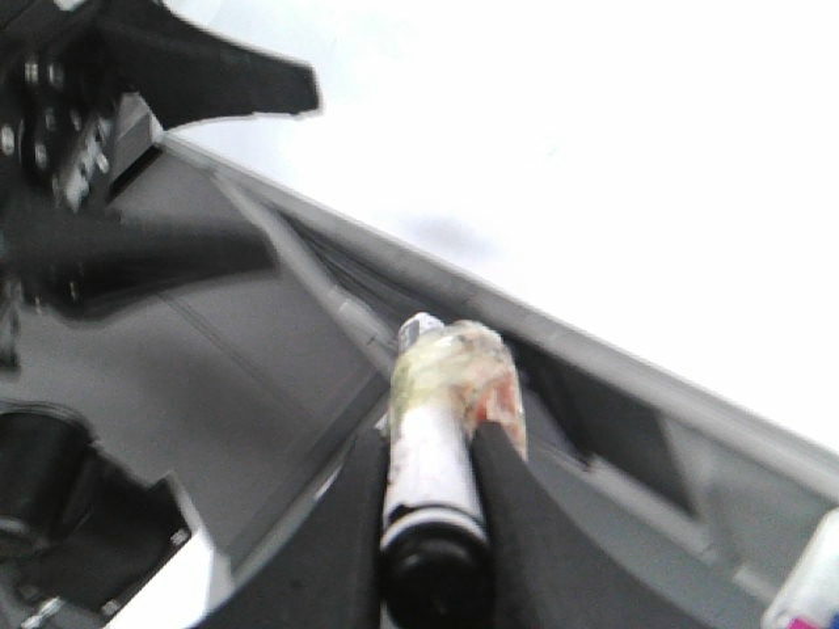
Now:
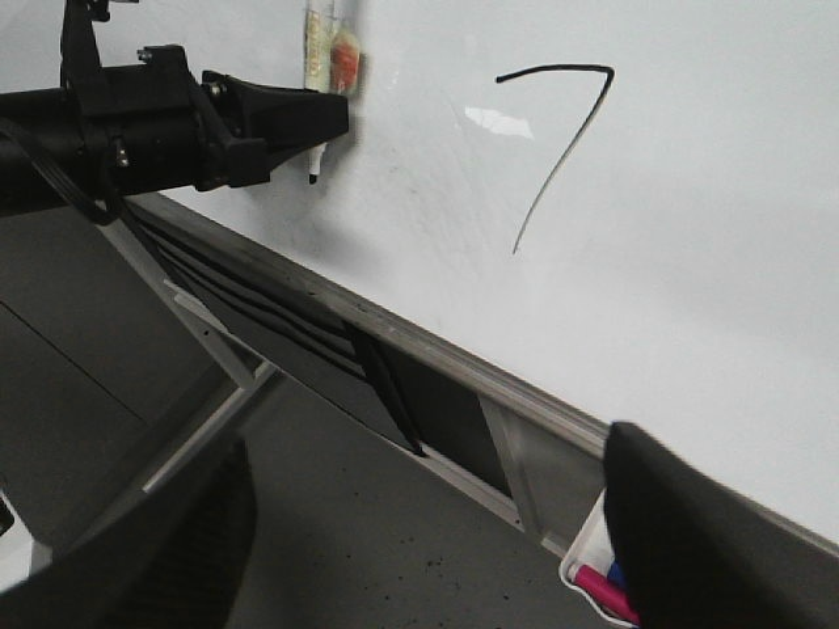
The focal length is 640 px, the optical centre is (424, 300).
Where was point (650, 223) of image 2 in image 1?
out of view
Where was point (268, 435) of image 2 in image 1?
hidden
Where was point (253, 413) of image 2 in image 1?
hidden
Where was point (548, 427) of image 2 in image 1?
[751, 455]
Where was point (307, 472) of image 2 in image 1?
hidden
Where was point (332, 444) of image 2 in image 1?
hidden
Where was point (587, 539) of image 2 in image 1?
[802, 587]
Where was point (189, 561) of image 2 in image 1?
on the gripper
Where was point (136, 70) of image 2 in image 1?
moved
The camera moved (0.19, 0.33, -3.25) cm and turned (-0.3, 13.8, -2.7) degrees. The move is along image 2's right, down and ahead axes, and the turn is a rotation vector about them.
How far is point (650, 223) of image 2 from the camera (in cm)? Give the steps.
Same point in image 1: out of view, so can't triangulate
Depth ~ 29.3 cm
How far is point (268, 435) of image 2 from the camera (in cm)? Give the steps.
Same point in image 1: hidden, so can't triangulate
Depth ~ 143.1 cm
